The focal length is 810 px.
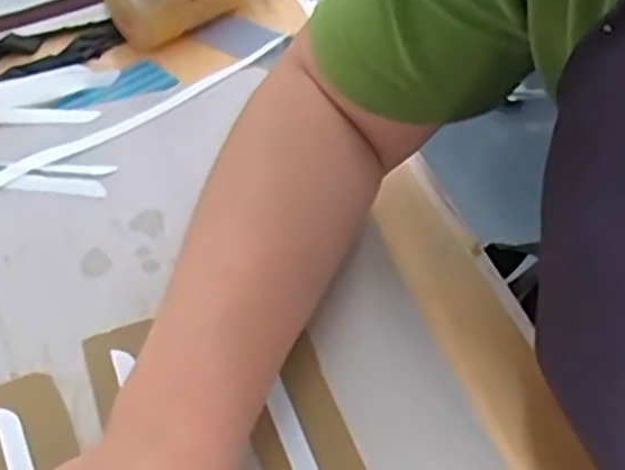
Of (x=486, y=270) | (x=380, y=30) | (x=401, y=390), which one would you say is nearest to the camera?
(x=380, y=30)

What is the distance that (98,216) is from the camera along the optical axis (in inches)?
17.05

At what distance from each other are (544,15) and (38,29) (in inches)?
15.23

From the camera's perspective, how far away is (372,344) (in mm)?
366

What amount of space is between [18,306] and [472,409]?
0.220 m

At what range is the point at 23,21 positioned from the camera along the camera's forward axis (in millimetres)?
547

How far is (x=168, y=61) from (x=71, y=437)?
27.1 centimetres

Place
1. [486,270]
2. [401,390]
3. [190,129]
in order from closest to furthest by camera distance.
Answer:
1. [401,390]
2. [486,270]
3. [190,129]

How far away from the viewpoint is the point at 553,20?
281mm

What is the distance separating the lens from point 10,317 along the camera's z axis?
0.389 m

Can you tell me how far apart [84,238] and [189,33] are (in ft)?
0.617

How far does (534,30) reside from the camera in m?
0.293

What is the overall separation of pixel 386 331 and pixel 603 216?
0.419 feet

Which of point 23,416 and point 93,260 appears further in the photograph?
point 93,260

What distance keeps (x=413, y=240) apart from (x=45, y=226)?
7.75 inches

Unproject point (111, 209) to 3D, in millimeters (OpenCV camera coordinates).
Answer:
(-109, -14, 436)

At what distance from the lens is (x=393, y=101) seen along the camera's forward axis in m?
0.336

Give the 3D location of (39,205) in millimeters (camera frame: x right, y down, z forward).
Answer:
(-152, -16, 443)

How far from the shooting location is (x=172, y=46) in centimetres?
53.3

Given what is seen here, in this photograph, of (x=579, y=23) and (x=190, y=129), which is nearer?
(x=579, y=23)

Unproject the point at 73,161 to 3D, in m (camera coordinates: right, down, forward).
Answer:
(-0.139, -0.043, 0.464)

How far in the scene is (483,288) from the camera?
39.6 cm

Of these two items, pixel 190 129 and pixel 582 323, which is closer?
pixel 582 323
